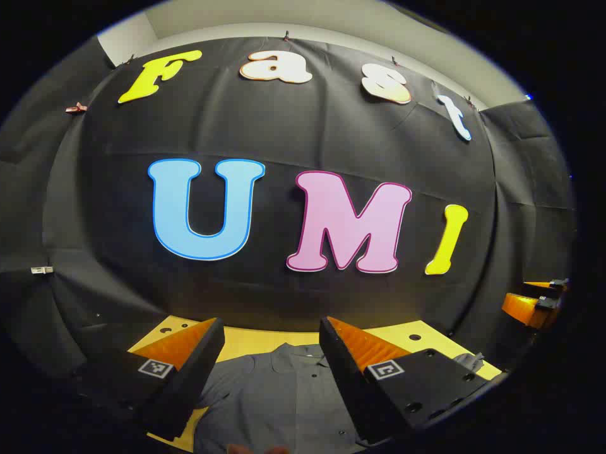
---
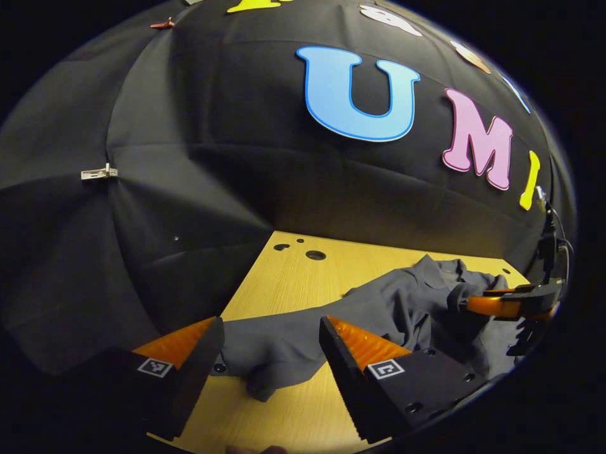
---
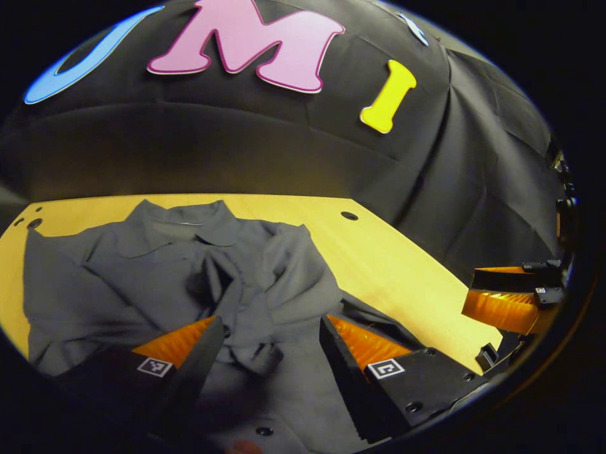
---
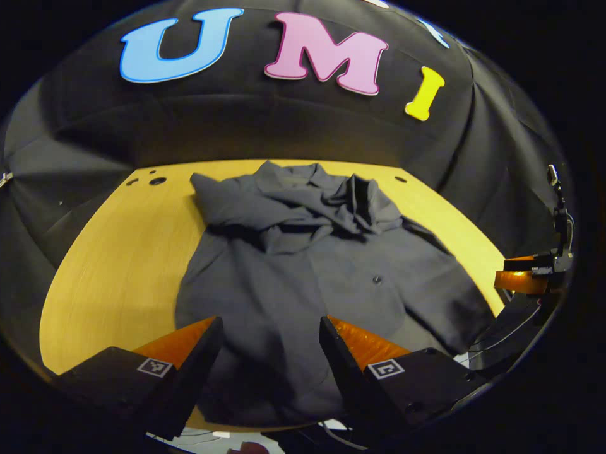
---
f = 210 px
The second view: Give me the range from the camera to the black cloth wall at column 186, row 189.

48.3cm.

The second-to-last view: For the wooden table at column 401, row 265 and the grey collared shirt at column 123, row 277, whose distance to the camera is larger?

The wooden table.

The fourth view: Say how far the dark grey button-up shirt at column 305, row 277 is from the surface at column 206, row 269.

13.4cm.

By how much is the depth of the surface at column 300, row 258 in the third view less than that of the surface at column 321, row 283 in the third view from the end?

11.1cm.

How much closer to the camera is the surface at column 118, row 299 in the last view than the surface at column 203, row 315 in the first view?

43.1cm.

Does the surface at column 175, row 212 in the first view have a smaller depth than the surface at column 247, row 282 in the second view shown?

No.

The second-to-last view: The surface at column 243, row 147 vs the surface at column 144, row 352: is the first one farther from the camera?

Yes.

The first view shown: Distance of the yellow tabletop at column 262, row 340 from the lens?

58.1cm.

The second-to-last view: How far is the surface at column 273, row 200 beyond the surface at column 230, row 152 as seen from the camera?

10.6cm.

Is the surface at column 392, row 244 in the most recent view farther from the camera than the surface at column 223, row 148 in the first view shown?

No.

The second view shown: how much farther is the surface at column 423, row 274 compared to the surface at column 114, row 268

13.5cm.

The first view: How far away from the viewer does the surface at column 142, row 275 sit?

50.1cm.

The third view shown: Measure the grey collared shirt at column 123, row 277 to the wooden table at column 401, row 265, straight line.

47.9cm.

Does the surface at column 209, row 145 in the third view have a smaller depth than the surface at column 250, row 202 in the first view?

Yes.

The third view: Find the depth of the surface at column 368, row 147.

52.0cm.

